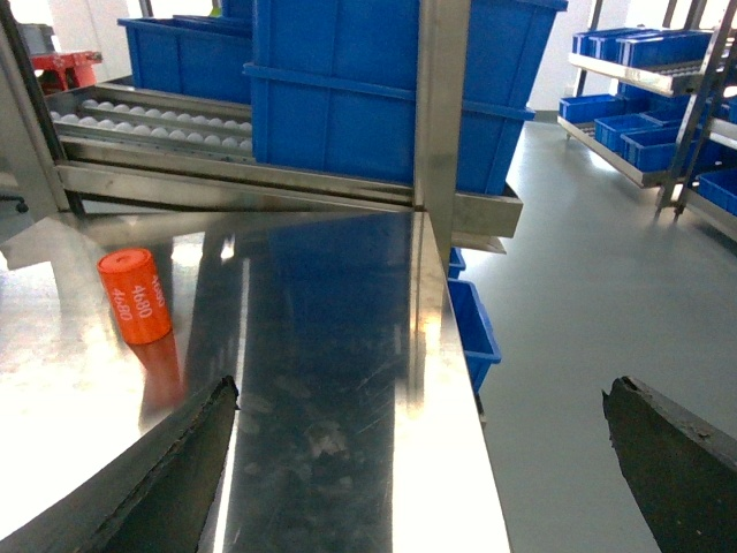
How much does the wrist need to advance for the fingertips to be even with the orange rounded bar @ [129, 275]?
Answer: about 28.0 cm
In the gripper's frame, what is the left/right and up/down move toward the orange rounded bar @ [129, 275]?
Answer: left 23.7 cm, then down 12.9 cm
